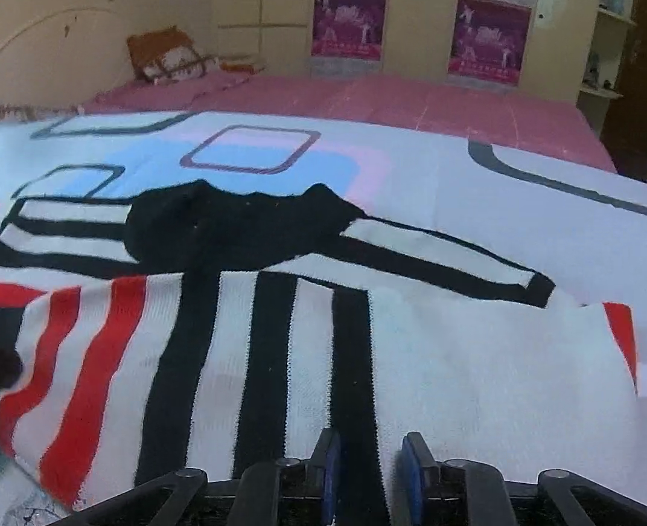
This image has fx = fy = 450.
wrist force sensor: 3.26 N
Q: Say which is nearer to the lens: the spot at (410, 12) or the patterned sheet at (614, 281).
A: The patterned sheet at (614, 281)
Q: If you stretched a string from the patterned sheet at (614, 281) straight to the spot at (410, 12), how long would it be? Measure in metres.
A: Approximately 2.30 metres
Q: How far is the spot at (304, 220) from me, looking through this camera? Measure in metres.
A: Approximately 0.27 metres
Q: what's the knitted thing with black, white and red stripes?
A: a sweater
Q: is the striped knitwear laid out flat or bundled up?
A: laid out flat
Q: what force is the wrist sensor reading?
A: 3.26 N
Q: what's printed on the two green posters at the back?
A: they're pink-purple, not green, with pale figures on them
